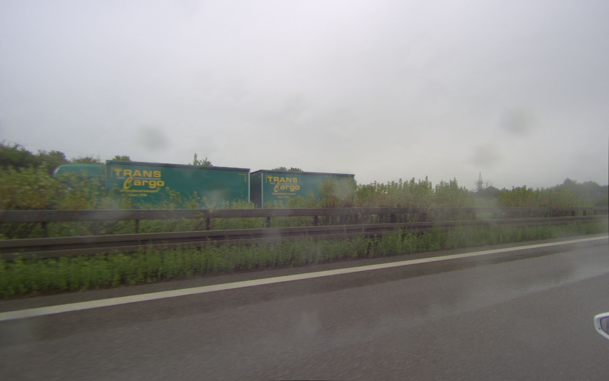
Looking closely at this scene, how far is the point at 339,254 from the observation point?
24.5 feet

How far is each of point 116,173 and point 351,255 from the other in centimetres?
1443

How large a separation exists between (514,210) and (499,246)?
13.8 ft

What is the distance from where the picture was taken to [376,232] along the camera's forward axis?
840cm

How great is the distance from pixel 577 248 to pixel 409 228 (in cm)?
500

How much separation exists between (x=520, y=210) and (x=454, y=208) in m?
4.38

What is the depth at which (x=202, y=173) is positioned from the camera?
18.6 metres

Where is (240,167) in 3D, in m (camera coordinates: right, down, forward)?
(-4.19, -1.52, 19.74)

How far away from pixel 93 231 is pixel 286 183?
1605 cm

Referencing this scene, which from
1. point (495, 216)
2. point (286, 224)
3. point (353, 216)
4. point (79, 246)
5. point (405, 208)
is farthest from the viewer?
point (495, 216)

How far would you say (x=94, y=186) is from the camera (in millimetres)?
5563

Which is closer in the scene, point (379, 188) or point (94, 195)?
point (94, 195)

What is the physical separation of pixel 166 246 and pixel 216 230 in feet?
3.21

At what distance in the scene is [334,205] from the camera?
26.1ft

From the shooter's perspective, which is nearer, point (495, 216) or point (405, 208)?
point (405, 208)

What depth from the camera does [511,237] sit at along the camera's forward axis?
11.1m

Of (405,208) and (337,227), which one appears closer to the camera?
(337,227)

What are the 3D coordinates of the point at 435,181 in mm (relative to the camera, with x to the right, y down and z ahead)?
(4511, -392, 10983)

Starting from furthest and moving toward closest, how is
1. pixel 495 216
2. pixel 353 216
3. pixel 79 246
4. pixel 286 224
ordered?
1. pixel 495 216
2. pixel 353 216
3. pixel 286 224
4. pixel 79 246

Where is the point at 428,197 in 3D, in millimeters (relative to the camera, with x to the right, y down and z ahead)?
(4103, 134, 10489)

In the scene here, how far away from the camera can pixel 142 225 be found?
6.04 metres

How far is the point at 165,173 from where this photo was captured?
17.5 metres

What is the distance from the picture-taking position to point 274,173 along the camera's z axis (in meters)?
21.5
